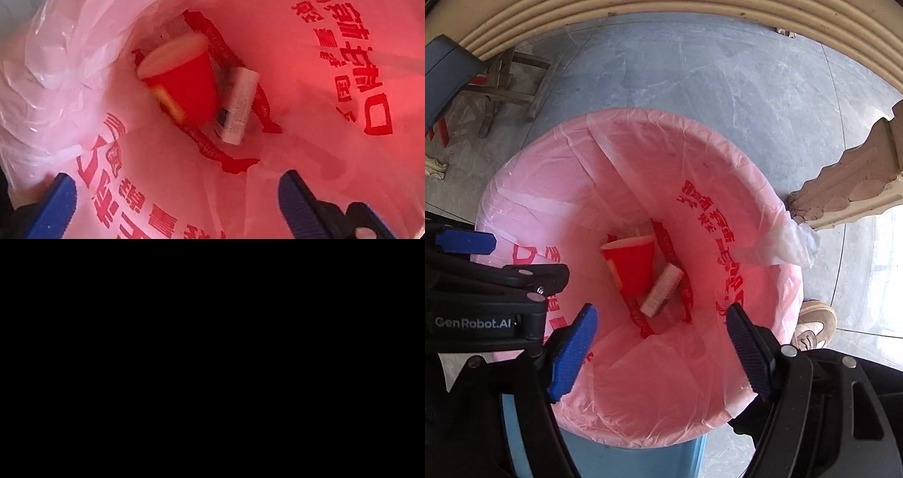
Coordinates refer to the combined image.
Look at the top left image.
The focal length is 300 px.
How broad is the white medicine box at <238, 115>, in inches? Around 1.3in
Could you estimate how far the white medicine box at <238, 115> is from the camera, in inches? Around 12.7in
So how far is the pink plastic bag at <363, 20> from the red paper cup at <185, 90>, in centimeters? Around 19.1cm
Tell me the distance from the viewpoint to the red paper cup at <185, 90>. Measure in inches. Around 12.3in
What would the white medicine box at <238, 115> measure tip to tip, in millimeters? Around 85mm
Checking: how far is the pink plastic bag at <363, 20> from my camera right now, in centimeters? Around 17.9cm
